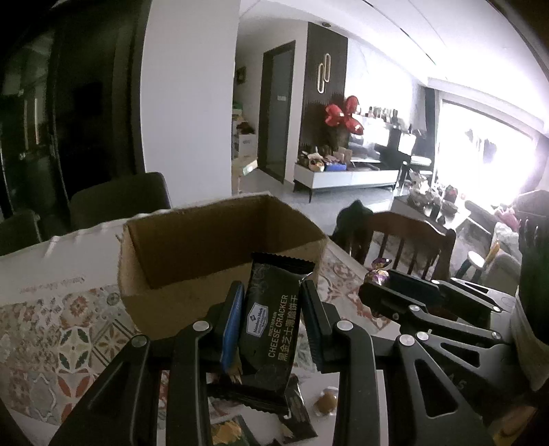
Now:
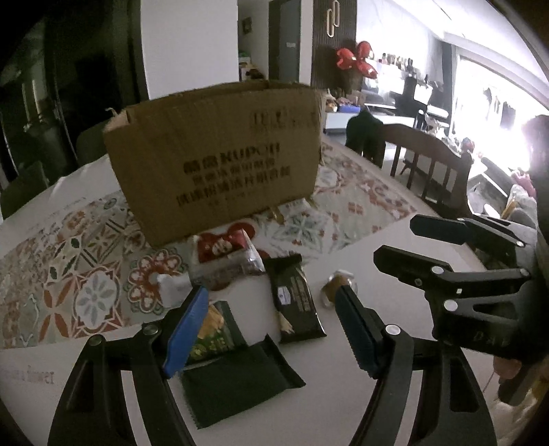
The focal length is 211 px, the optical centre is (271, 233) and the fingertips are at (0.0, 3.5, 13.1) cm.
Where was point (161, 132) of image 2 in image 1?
[177, 299]
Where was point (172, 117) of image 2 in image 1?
[186, 289]
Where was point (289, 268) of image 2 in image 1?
[289, 390]
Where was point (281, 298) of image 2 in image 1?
[284, 415]
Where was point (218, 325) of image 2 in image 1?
[237, 434]
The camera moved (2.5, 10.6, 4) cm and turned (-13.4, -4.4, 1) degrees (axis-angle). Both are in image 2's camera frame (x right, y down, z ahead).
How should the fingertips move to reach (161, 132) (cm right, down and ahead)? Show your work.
Same point in image 1: (177, 299)
Lens distortion: too large to triangulate
Estimated depth: about 14.6 cm
Right of the camera: about -9.3 cm
Down from the camera: about -8.5 cm
Offset = (right, down, depth) - fingertips = (-9.3, -8.5, 14.6) - (0.0, 3.5, 13.1) = (-9.3, -12.0, 1.5) cm
If I closed now, would that point be between the fingertips? no
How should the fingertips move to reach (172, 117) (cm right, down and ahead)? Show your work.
Same point in image 1: (186, 289)
Lens distortion: too large to triangulate
Estimated depth: about 14.2 cm
Right of the camera: about -8.3 cm
Down from the camera: about -9.6 cm
Offset = (right, down, depth) - fingertips = (-8.3, -9.6, 14.2) - (0.0, 3.5, 13.1) = (-8.3, -13.1, 1.1) cm
If I closed now, would that point be between the fingertips? no
